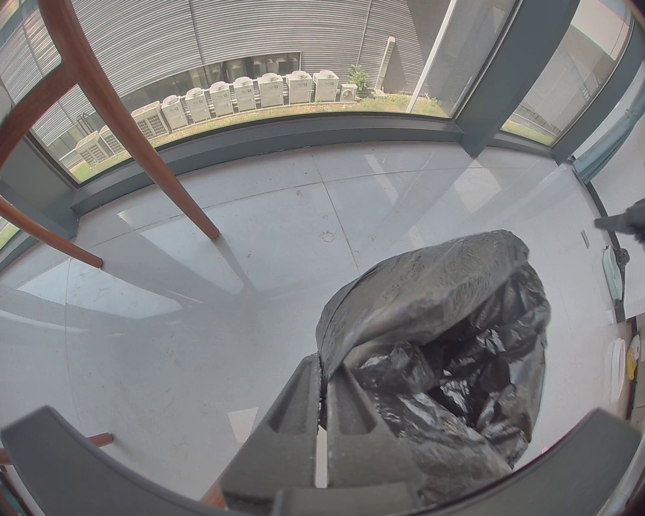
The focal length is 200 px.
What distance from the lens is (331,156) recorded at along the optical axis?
535mm

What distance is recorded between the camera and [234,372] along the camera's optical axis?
12.47 inches

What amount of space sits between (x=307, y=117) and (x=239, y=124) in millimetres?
200

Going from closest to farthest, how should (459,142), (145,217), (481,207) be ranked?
(145,217)
(481,207)
(459,142)

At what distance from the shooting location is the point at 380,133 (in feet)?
1.830

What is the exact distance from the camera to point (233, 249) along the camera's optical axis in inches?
15.83

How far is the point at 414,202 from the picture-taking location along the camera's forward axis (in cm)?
51.0

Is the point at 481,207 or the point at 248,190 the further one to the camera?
the point at 481,207

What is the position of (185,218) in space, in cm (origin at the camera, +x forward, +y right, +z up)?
(41.3, -32.6, 9.5)

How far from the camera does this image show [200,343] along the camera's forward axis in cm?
32.5

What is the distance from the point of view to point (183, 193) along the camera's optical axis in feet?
0.855

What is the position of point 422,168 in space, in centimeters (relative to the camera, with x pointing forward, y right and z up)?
(56.9, 31.9, 28.4)

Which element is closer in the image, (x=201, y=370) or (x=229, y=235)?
(x=201, y=370)

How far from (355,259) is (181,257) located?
0.383 m

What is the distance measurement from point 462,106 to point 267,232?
88.5cm

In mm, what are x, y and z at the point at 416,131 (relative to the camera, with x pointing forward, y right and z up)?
(577, 323, 431)

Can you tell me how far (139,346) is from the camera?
0.982 feet

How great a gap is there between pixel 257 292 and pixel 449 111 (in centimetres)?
94.7

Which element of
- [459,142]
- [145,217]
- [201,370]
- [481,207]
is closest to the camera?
[201,370]

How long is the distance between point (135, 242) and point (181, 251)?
0.145m

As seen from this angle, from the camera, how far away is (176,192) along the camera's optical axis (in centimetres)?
24.6

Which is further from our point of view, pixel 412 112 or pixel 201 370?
pixel 412 112

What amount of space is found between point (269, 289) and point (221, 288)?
3.80 inches
